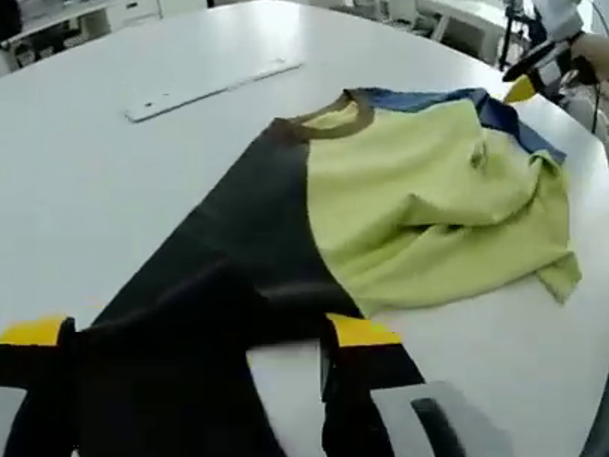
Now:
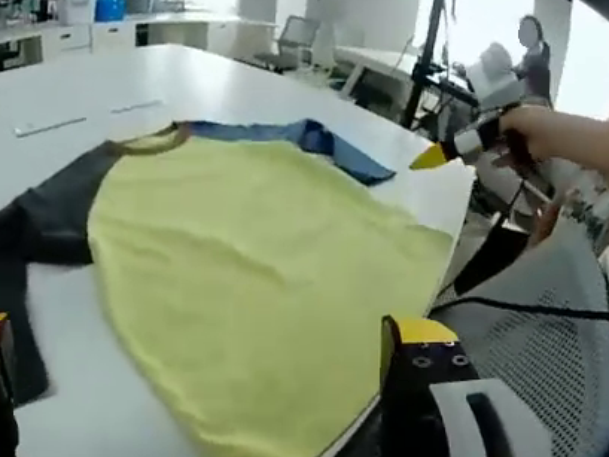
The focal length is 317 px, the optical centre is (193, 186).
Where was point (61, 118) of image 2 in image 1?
[186, 90]
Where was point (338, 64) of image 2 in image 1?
[421, 15]
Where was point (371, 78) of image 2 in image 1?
[456, 28]
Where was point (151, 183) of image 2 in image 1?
[373, 184]
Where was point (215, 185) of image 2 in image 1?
[442, 181]
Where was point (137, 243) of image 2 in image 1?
[403, 289]
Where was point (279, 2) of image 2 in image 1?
out of view
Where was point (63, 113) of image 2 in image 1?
[185, 84]
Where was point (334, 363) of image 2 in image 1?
out of view
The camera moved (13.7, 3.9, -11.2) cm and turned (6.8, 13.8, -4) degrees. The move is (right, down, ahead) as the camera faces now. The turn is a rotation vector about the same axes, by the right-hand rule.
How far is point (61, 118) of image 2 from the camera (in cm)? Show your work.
Same point in image 1: (186, 90)
Lens distortion: too large to triangulate
Depth ≈ 53.3 cm
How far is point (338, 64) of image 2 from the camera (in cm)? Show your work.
Same point in image 1: (421, 15)
Lens distortion: too large to triangulate
Depth ≈ 224.9 cm
